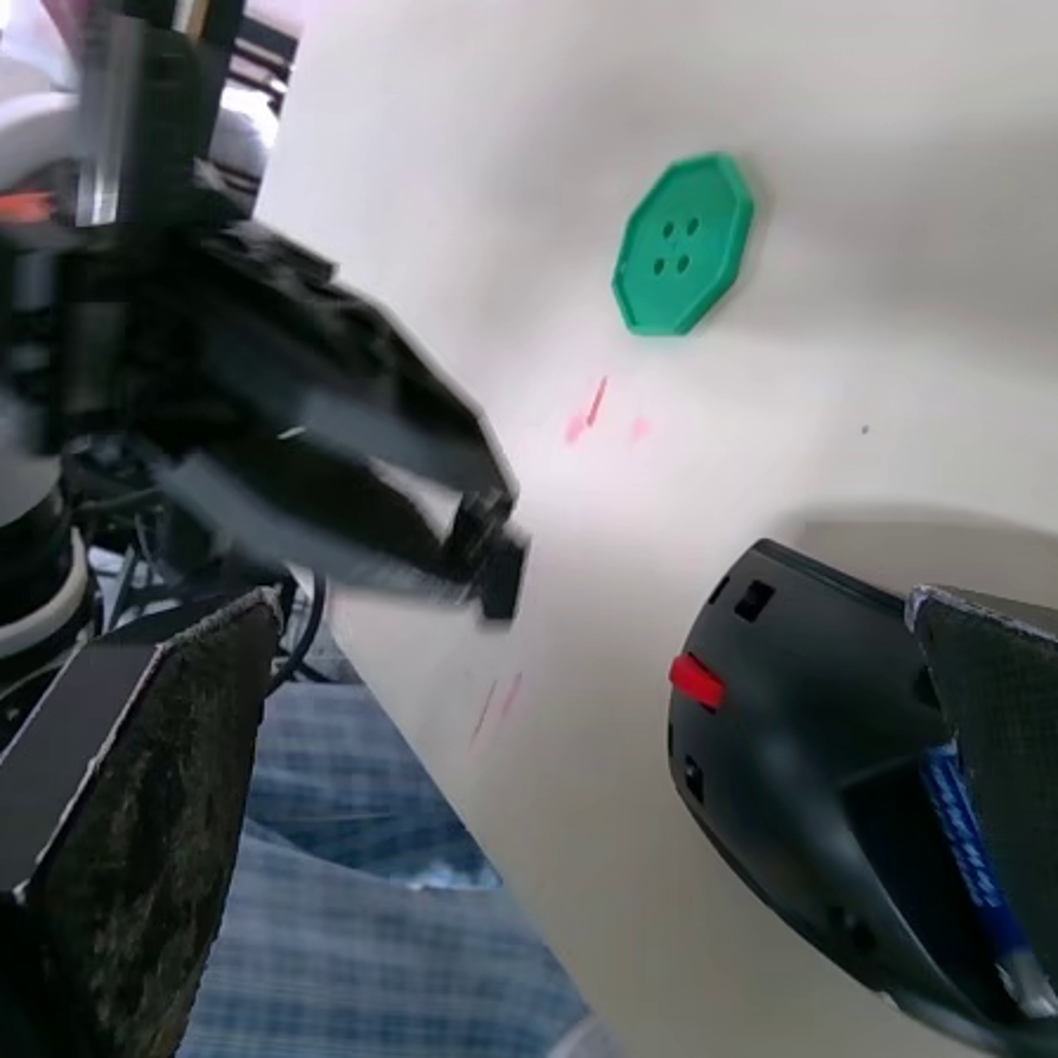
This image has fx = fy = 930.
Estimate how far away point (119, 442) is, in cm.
16.4
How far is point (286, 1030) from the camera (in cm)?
67.3
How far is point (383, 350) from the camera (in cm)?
14.5
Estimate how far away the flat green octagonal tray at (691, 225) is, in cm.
22.1
